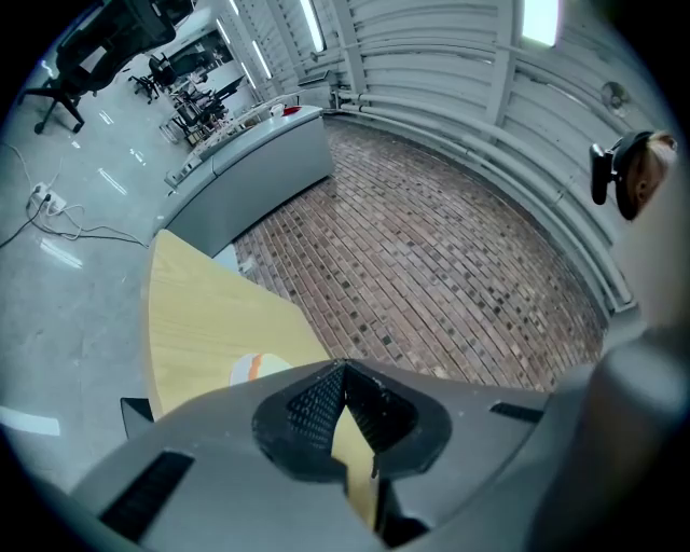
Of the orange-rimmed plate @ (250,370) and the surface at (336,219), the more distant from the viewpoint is the surface at (336,219).
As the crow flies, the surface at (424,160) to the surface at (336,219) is 43.9 in.
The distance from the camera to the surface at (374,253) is 40.0 in.
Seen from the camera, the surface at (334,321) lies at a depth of 35.7 in.
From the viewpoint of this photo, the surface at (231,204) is 42.5 in away.
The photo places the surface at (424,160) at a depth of 51.8 in.
